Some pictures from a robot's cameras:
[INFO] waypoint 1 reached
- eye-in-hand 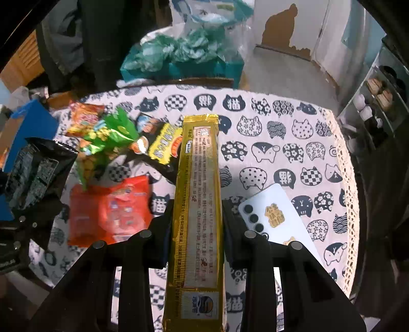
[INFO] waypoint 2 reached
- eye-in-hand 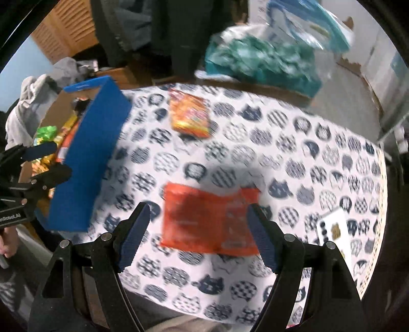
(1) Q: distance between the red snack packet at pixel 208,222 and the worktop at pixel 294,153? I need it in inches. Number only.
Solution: 7.7
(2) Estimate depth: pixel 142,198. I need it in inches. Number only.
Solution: 9.8
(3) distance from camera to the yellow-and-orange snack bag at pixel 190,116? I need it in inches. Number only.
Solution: 9.1
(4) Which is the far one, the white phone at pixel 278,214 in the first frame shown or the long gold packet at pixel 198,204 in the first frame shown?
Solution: white phone
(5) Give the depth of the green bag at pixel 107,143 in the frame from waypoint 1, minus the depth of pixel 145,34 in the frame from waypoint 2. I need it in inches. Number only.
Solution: -8.6
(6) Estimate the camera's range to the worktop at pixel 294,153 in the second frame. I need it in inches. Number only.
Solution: 9.8
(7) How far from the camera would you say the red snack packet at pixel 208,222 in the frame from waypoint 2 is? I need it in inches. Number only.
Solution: 8.1
